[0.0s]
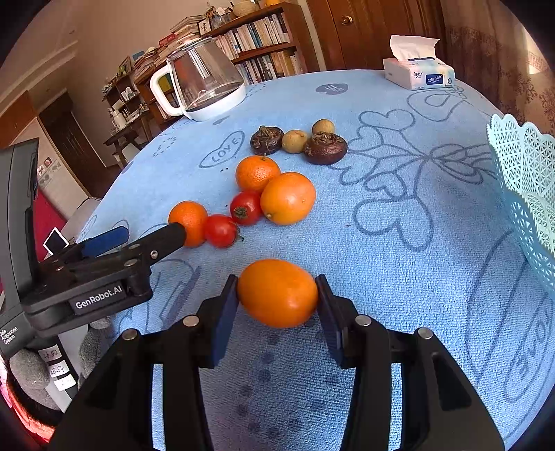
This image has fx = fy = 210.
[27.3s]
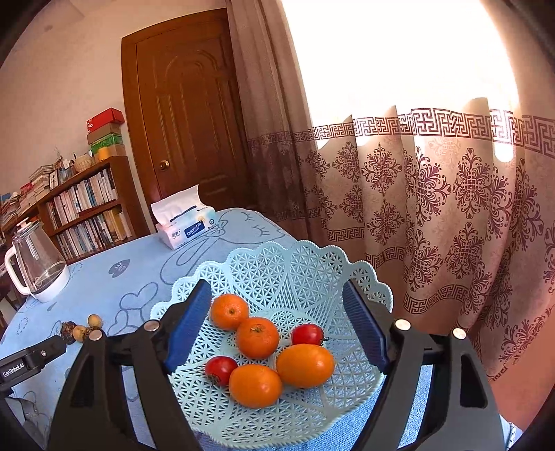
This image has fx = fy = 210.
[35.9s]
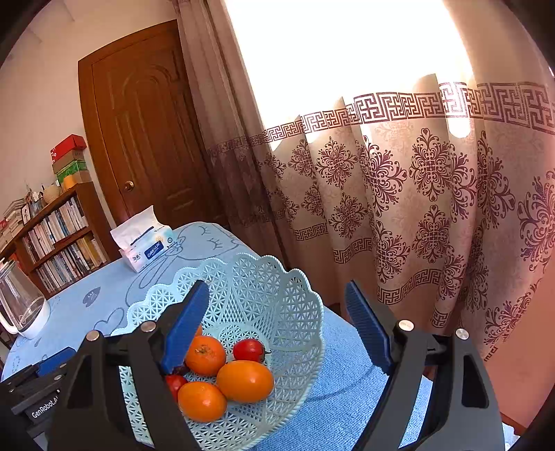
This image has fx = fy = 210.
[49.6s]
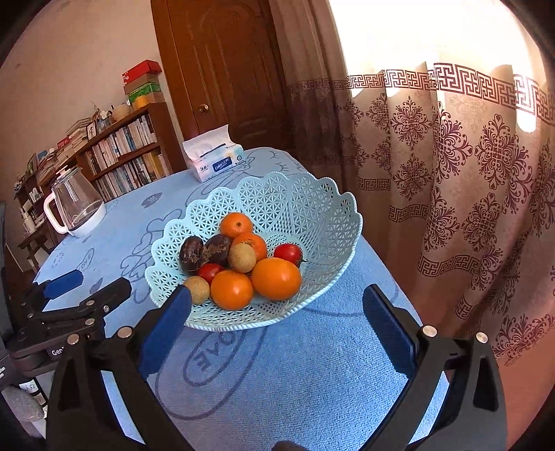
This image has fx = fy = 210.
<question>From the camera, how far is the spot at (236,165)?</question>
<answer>50.2 cm.</answer>
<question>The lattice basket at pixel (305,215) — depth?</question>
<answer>25.5 cm.</answer>
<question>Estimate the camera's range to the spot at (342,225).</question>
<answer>19.9 cm.</answer>
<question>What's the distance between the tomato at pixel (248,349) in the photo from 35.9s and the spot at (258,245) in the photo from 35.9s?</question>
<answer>99.7 cm.</answer>
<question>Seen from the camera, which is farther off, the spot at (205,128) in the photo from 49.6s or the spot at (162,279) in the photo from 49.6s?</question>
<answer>The spot at (205,128) in the photo from 49.6s.</answer>
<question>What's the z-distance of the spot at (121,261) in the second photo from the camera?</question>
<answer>40.5 cm.</answer>
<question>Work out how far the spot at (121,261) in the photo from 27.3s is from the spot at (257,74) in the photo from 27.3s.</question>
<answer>100.0 cm.</answer>
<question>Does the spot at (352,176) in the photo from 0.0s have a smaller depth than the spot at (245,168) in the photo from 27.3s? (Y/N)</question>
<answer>Y.</answer>
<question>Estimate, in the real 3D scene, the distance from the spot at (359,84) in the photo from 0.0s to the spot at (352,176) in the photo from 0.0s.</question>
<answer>27.3 cm.</answer>
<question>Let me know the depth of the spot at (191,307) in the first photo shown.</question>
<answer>13.9 cm.</answer>
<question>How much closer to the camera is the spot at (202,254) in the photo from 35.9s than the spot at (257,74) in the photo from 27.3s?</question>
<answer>48.8 cm.</answer>
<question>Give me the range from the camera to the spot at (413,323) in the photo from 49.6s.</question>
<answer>6.8 cm.</answer>
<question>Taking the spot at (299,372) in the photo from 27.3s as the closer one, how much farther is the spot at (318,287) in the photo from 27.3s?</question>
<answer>9.8 cm.</answer>
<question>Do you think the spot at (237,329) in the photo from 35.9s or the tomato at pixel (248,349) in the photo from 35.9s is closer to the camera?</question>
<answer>The tomato at pixel (248,349) in the photo from 35.9s.</answer>
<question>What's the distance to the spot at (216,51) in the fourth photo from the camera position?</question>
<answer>100.9 cm.</answer>
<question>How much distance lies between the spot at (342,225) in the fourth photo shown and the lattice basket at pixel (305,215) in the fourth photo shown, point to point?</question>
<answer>6.4 cm.</answer>
